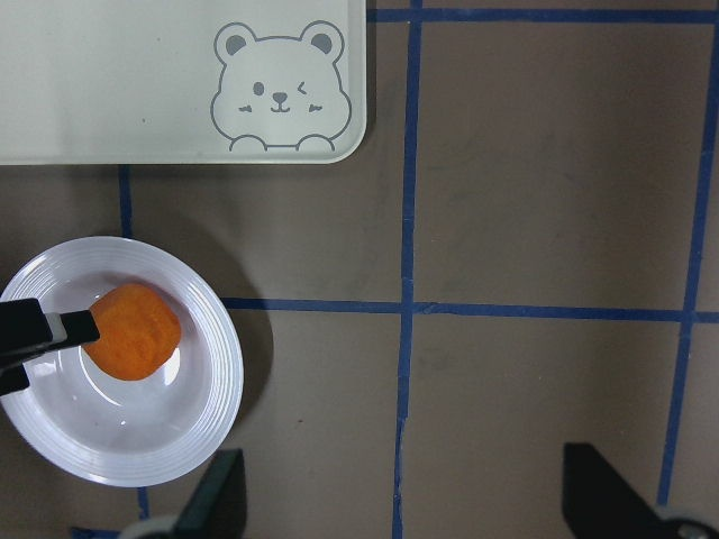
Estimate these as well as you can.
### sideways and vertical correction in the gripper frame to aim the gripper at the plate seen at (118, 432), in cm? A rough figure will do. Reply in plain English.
The in-plane displacement from the gripper axis to the plate seen at (118, 432) amounts to 24cm left and 12cm down.

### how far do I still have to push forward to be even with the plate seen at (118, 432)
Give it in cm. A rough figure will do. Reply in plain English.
The forward offset of the plate seen at (118, 432) from the gripper's fingertips along the gripper's axis is 31cm.

